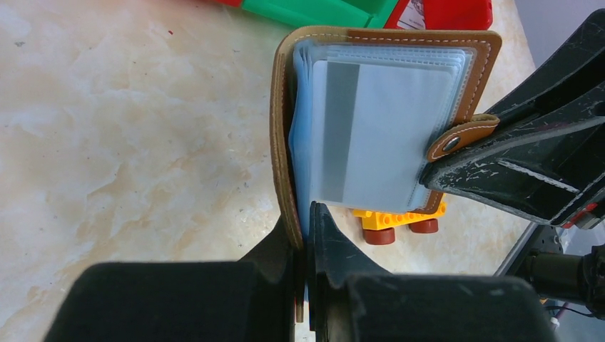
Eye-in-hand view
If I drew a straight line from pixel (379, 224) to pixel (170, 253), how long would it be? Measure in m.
Roughly 0.166 meters
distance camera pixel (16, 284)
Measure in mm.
Roughly 163 millimeters
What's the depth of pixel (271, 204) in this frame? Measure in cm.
Roughly 24.6 centimeters
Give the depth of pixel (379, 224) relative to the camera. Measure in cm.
Roughly 26.8 centimeters
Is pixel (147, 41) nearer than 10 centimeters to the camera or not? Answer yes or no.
No
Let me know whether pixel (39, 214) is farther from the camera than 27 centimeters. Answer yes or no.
No
